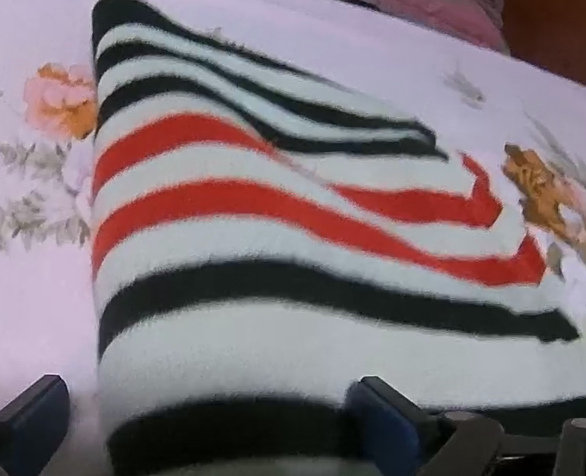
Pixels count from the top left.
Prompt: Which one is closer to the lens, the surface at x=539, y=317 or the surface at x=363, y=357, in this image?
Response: surface at x=363, y=357

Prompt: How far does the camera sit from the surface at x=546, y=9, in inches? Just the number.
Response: 47.8

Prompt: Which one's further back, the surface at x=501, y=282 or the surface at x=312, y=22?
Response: surface at x=312, y=22

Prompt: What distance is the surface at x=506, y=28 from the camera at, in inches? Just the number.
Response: 51.7

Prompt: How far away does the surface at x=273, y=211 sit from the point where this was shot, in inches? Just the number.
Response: 7.5

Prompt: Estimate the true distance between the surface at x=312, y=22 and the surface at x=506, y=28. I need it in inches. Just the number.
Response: 42.1

